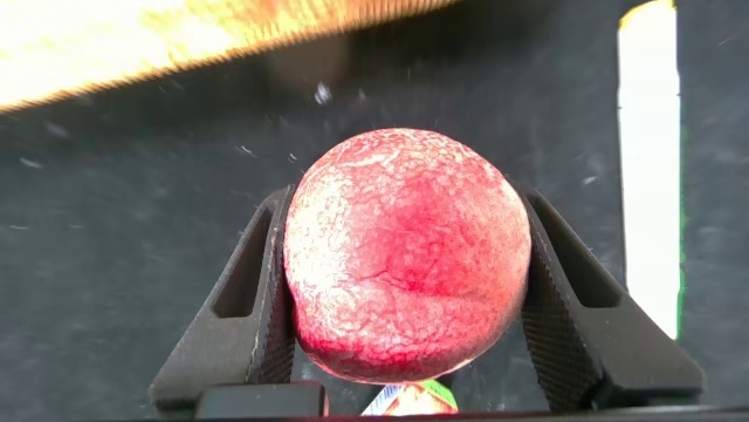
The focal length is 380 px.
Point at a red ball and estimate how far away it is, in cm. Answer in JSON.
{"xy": [406, 244], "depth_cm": 7.9}
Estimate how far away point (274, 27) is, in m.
0.130
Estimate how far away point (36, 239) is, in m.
0.153
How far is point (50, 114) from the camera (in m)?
0.144
